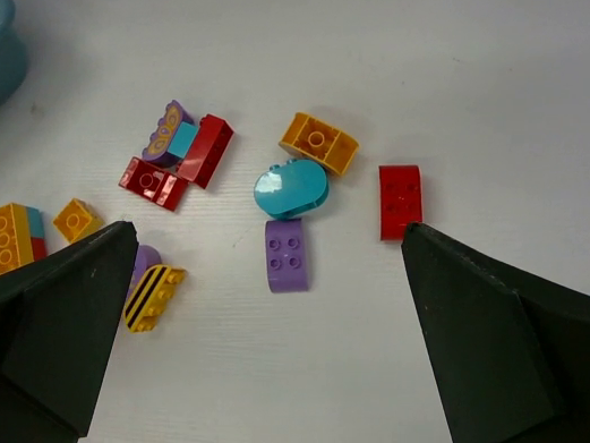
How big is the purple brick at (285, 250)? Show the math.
Physical span ≈ 5.8 cm
Edges: (283, 221), (289, 291)
Apparent span = √((289 − 283)² + (291 − 221)²) = 70 px
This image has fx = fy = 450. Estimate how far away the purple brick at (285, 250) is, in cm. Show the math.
Distance from the camera = focal length × physical span ÷ apparent span = 450 × 5.8 ÷ 70 = 37.3 cm
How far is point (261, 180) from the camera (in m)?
0.381
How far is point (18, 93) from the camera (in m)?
0.493
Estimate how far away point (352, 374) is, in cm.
35.7
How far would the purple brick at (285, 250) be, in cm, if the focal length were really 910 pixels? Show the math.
Distance from the camera = focal length × physical span ÷ apparent span = 910 × 5.8 ÷ 70 = 75.4 cm
